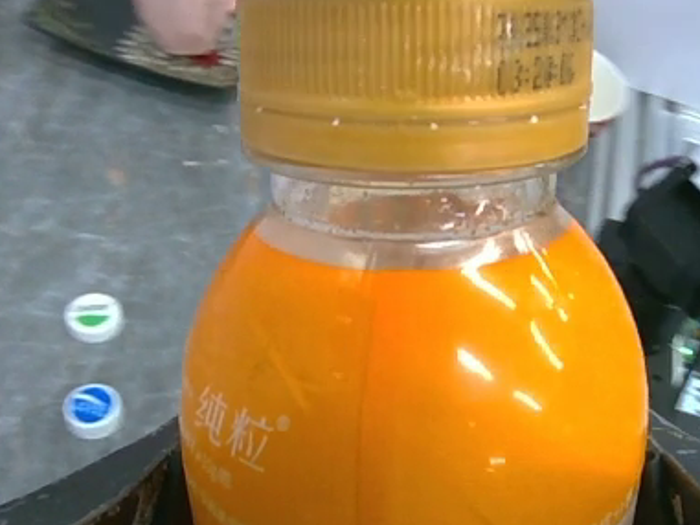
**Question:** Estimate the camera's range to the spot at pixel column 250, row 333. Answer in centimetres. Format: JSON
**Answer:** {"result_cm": 7.9}

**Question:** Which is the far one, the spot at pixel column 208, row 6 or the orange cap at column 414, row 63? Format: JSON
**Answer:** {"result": "spot at pixel column 208, row 6"}

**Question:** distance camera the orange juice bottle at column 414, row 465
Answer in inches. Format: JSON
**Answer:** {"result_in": 2.7}

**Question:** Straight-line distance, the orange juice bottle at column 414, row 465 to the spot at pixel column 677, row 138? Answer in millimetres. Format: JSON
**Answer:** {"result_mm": 721}

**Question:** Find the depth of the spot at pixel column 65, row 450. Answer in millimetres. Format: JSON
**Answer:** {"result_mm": 437}

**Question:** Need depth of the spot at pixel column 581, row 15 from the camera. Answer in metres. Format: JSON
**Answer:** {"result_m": 0.071}

